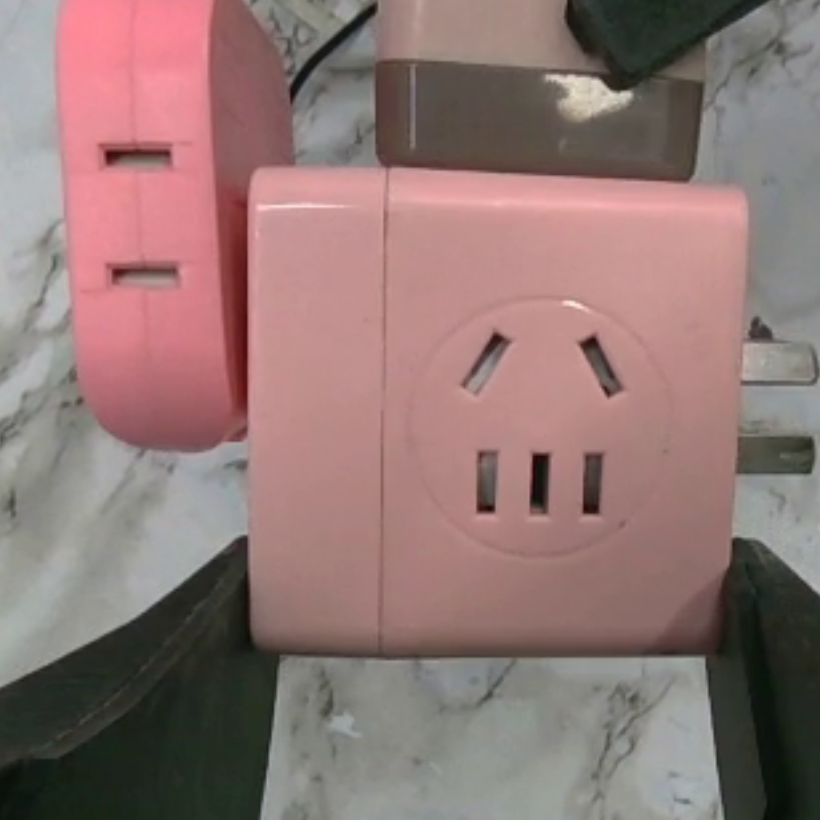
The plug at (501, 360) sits 121mm from the camera.
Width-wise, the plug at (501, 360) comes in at 57mm.
